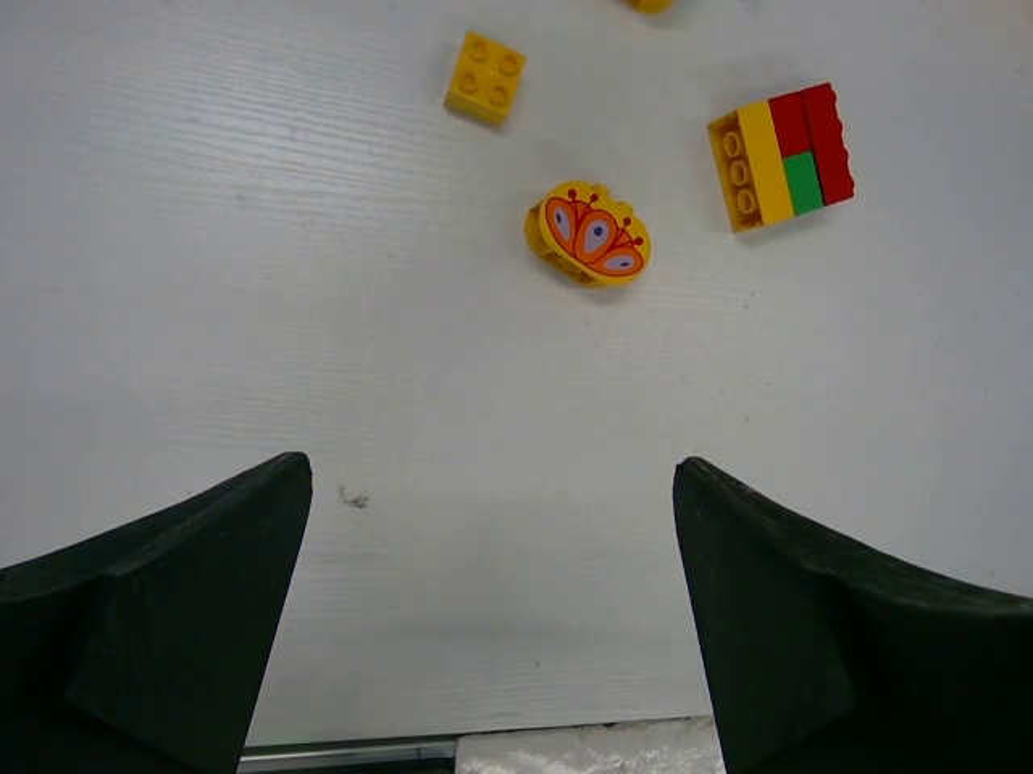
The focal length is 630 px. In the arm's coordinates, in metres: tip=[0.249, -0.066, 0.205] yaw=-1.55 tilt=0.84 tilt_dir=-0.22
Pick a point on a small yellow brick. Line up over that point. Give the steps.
Small yellow brick: pixel (486, 79)
Going straight down, the gripper lands at: (408, 401)
Offset right in the image ≈ 0.036 m
Offset up in the image ≈ 0.159 m
Image right, in the arm's axes = (cos(yaw), sin(yaw)) = (cos(-1.55), sin(-1.55)) = (0.021, -1.000)
Image up, in the arm's axes = (-sin(yaw), cos(yaw)) = (1.000, 0.021)
Move = offset right × image right + offset up × image up = 0.036 × (0.021, -1.000) + 0.159 × (1.000, 0.021) = (0.160, -0.033) m
Target = tip + move = (0.249, -0.066) + (0.160, -0.033) = (0.409, -0.099) m
Length of the move = √(0.160² + (-0.033)²) = 0.163 m
Already lined up (within 0.02 m)? 0.163 ≥ 0.02, so no
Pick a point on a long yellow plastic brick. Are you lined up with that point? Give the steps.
Long yellow plastic brick: pixel (754, 116)
Going straight down, the gripper lands at: (408, 401)
Offset right in the image ≈ 0.176 m
Offset up in the image ≈ 0.151 m
Image right, in the arm's axes = (cos(yaw), sin(yaw)) = (cos(-1.55), sin(-1.55)) = (0.021, -1.000)
Image up, in the arm's axes = (-sin(yaw), cos(yaw)) = (1.000, 0.021)
Move = offset right × image right + offset up × image up = 0.176 × (0.021, -1.000) + 0.151 × (1.000, 0.021) = (0.155, -0.173) m
Target = tip + move = (0.249, -0.066) + (0.155, -0.173) = (0.404, -0.239) m
Length of the move = √(0.155² + (-0.173)²) = 0.232 m
Lined up (within 0.02 m)? 0.232 ≥ 0.02, so no
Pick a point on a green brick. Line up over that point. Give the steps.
Green brick: pixel (801, 173)
Going straight down, the gripper lands at: (408, 401)
Offset right in the image ≈ 0.207 m
Offset up in the image ≈ 0.125 m
Image right, in the arm's axes = (cos(yaw), sin(yaw)) = (cos(-1.55), sin(-1.55)) = (0.021, -1.000)
Image up, in the arm's axes = (-sin(yaw), cos(yaw)) = (1.000, 0.021)
Move = offset right × image right + offset up × image up = 0.207 × (0.021, -1.000) + 0.125 × (1.000, 0.021) = (0.129, -0.204) m
Target = tip + move = (0.249, -0.066) + (0.129, -0.204) = (0.378, -0.270) m
Length of the move = √(0.129² + (-0.204)²) = 0.241 m
Already lined up (within 0.02 m)? 0.241 ≥ 0.02, so no
